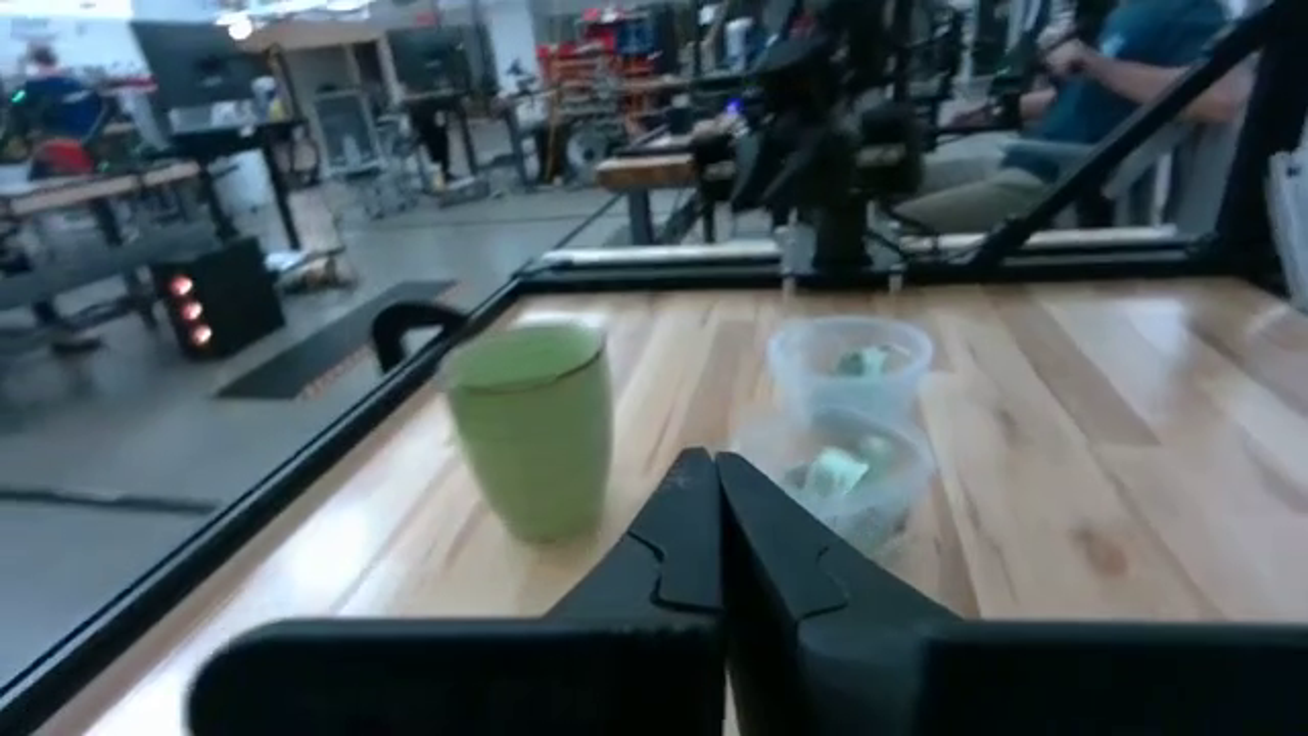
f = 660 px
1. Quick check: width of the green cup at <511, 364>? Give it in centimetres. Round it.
Approximately 8 centimetres.
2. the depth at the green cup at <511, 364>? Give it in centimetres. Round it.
Approximately 38 centimetres.
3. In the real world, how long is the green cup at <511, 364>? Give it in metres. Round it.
Approximately 0.12 metres.
